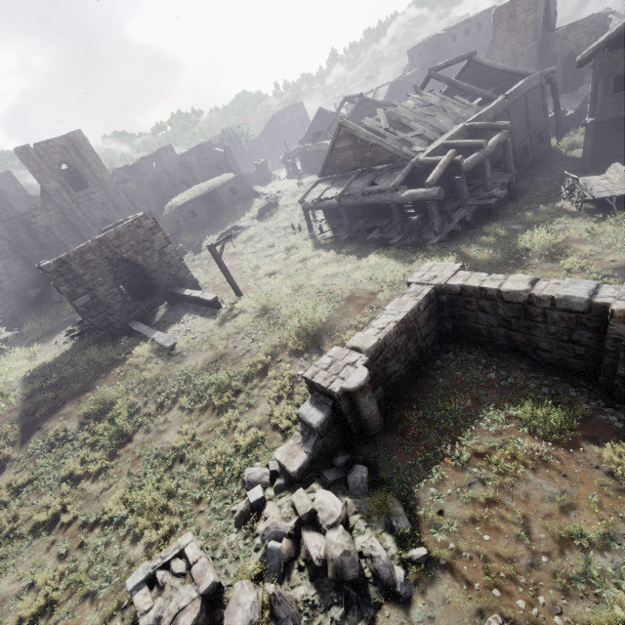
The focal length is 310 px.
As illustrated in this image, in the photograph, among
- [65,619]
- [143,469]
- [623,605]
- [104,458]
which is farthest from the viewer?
[104,458]

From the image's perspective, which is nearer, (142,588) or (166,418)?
(142,588)

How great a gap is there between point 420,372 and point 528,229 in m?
8.75

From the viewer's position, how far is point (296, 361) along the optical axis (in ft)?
38.3

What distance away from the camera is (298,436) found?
25.8ft

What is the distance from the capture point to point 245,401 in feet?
34.7

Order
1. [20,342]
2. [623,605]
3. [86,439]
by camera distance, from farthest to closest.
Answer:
1. [20,342]
2. [86,439]
3. [623,605]

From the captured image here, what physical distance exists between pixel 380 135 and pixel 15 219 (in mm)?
33099

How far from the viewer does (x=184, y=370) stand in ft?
41.3

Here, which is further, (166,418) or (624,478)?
(166,418)

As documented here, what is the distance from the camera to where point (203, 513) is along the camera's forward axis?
772cm

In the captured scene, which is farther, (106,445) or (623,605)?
(106,445)

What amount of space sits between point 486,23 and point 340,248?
54.2 meters

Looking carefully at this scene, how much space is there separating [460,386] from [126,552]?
9.37 meters

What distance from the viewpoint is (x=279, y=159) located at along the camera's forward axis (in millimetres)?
63781

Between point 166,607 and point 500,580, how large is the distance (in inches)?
235

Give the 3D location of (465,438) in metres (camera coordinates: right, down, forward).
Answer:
(3.64, 3.01, 7.43)

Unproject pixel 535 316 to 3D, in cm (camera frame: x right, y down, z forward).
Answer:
(570, 11, 799)

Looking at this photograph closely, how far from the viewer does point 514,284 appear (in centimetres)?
807

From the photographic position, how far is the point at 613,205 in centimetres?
1388

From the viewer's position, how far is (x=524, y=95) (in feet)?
69.7

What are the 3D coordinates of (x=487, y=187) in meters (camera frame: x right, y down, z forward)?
(9.69, -6.94, 17.28)

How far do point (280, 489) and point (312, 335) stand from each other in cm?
606
